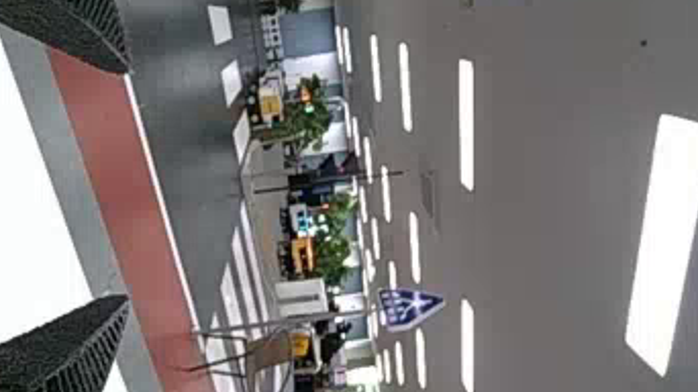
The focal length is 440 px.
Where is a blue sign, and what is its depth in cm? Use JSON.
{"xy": [411, 305], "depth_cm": 342.9}
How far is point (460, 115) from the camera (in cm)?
436.6
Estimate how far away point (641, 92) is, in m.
2.002
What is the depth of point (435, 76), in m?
5.048
